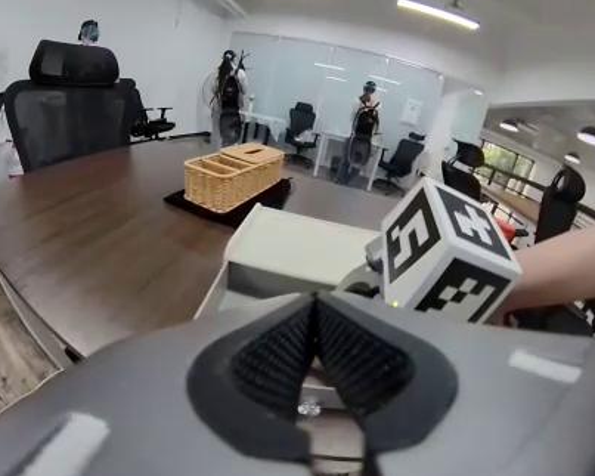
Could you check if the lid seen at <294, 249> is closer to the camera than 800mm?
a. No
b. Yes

b

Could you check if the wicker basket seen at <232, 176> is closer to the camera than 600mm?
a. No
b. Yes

b

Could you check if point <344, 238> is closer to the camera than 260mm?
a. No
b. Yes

a

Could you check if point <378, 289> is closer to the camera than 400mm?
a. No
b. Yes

b

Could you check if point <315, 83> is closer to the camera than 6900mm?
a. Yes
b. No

a

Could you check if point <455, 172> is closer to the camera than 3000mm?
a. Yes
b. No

a

